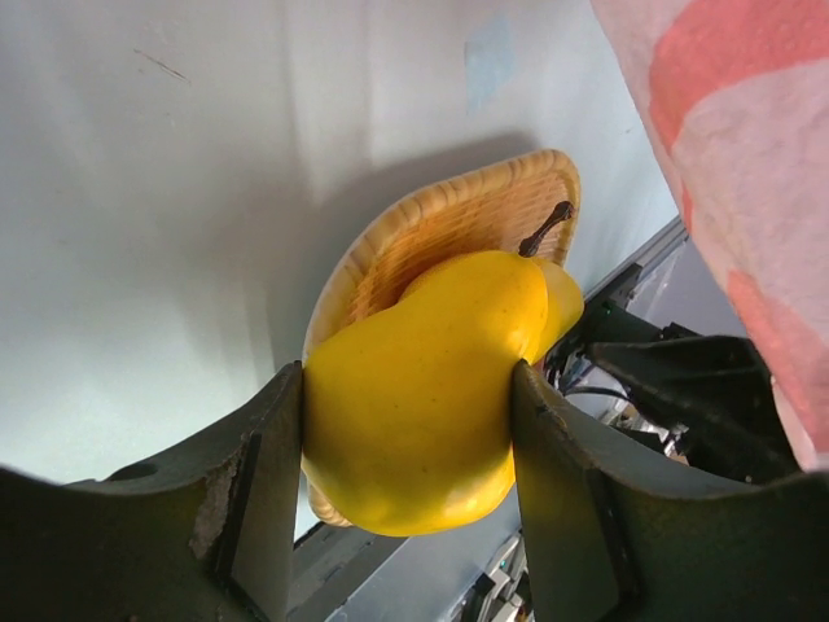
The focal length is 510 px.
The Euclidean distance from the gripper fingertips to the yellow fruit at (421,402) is 2.5 cm.
